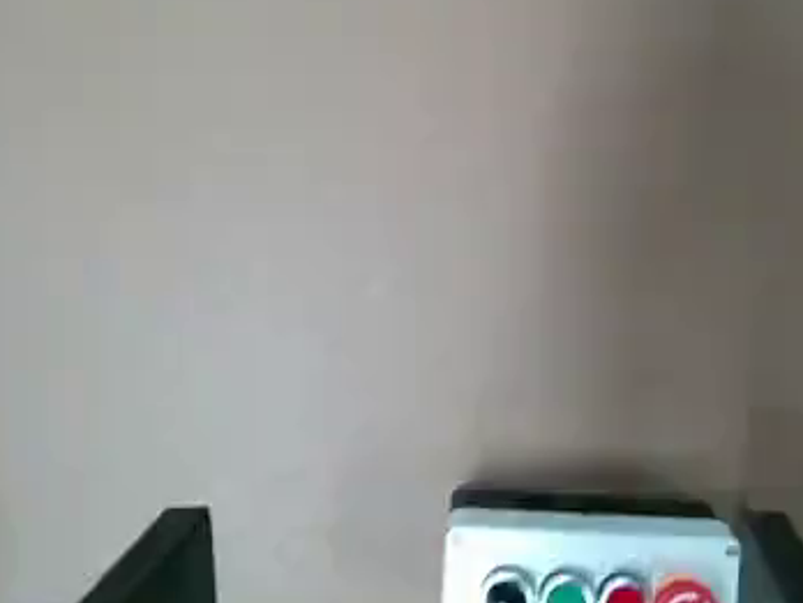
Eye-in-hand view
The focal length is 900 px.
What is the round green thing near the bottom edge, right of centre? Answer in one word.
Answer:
Button
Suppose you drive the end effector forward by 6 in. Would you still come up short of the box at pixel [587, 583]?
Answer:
Yes
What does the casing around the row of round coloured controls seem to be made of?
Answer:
Plastic or painted metal
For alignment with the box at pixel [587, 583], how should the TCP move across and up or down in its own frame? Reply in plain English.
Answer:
Needs 1.4 in right and 7.5 in down to point at the box at pixel [587, 583].
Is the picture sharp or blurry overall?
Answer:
Somewhat blurry
